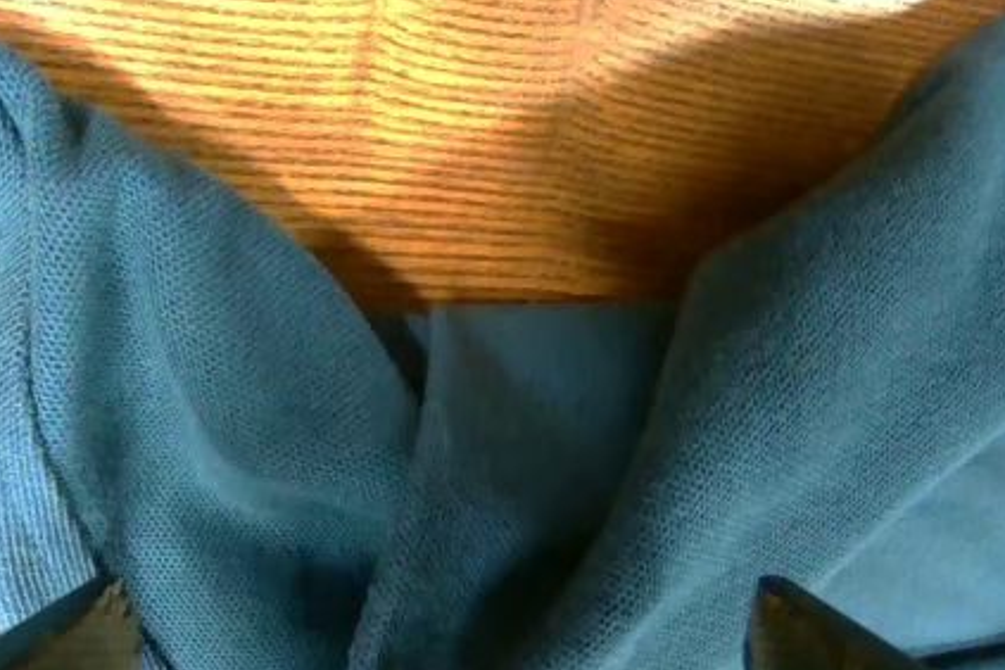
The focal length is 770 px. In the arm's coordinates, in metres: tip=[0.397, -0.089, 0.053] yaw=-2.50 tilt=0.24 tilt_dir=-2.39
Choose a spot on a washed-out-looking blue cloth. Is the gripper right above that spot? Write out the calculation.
Washed-out-looking blue cloth: pixel (438, 519)
Going straight down, the gripper lands at: (387, 447)
Error right in the picture ≈ 0.007 m
Error up in the picture ≈ -0.012 m
Picture right, in the arm's axes = (cos(yaw), sin(yaw)) = (cos(-2.50), sin(-2.50)) = (-0.801, -0.598)
Picture up, in the arm's axes = (-sin(yaw), cos(yaw)) = (0.598, -0.801)
Move = error right × picture right + error up × picture up = 0.007 × (-0.801, -0.598) + (-0.012) × (0.598, -0.801) = (-0.013, 0.005) m
Target = tip + move = (0.397, -0.089) + (-0.013, 0.005) = (0.384, -0.084) m
Length of the move = √((-0.013)² + 0.005²) = 0.014 m
Lined up (within 0.02 m)? 0.014 < 0.02, so yes
